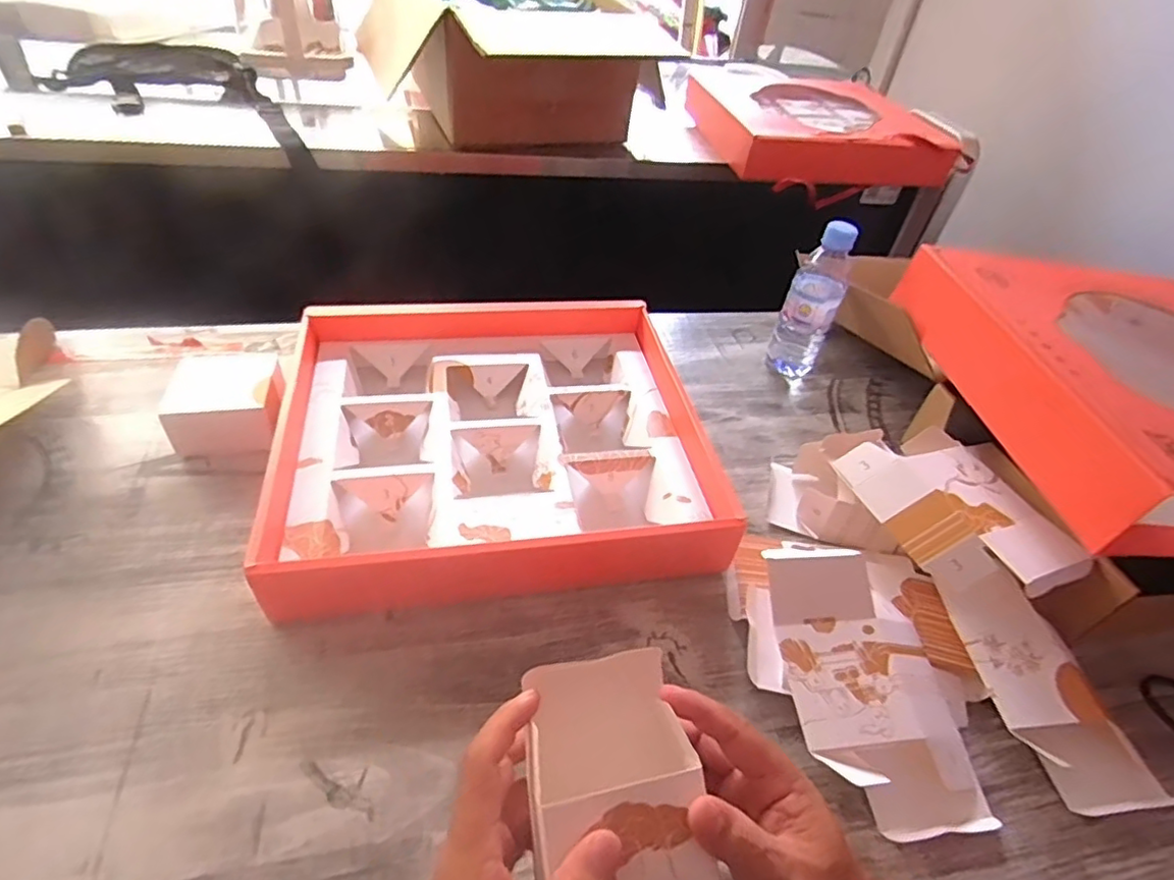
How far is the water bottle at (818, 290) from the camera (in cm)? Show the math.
Endpoints: (849, 222), (780, 375)
Physical span ≈ 19.5 cm
Apparent span = √((849 - 780)² + (375 - 222)²) = 168 px
Focal length ≈ 620 px
Depth = focal length × physical span / apparent span = 620 × 19.5 / 168 = 72.0 cm
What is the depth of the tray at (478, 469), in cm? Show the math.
Endpoints: (243, 559), (741, 503)
Physical span ≈ 48.8 cm
Apparent span = √((741 - 243)² + (559 - 503)²) = 501 px
Depth = focal length × physical span / apparent span = 620 × 48.8 / 501 = 60.4 cm
